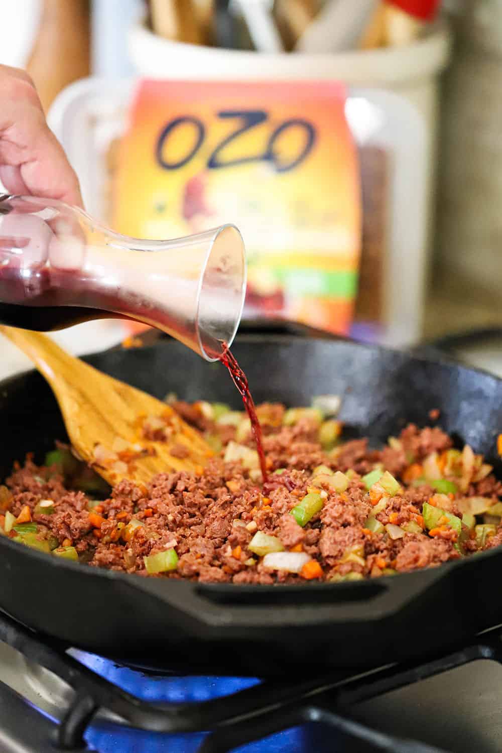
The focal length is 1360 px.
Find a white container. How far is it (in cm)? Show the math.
Location: (368, 126)
Edges: (52, 108), (425, 223)
Span in pixels = sqrt((425 - 52)^2 + (223 - 108)^2) = 390 px
Physical span ≈ 24.9 cm
Distance = focal length * physical span / span in pixels = 1360 * 24.9 / 390 = 86.8 cm
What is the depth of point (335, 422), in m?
0.68
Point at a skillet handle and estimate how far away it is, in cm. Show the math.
Location: (290, 602)
Edges: (132, 586), (444, 577)
Span in pixels = sqrt((444 - 132)^2 + (586 - 577)^2) = 312 px
Physical span ≈ 10.2 cm
Distance = focal length * physical span / span in pixels = 1360 * 10.2 / 312 = 44.5 cm
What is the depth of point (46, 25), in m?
0.94
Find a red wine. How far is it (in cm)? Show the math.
Location: (247, 403)
Edges: (224, 343), (265, 481)
Span in pixels = sqrt((265 - 224)^2 + (481 - 343)^2) = 144 px
Physical span ≈ 6.3 cm
Distance = focal length * physical span / span in pixels = 1360 * 6.3 / 144 = 59.5 cm
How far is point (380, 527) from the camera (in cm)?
52.3
